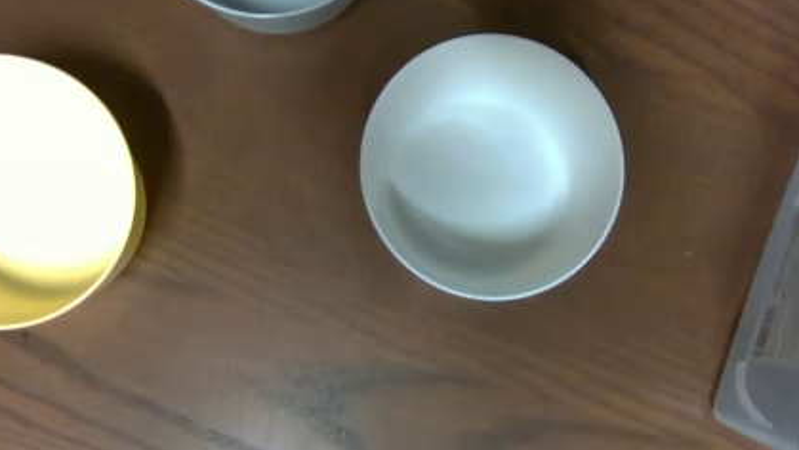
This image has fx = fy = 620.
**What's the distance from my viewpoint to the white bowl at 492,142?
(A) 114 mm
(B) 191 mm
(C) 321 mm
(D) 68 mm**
C

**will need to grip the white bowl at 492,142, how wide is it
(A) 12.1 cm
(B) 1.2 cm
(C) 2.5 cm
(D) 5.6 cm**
A

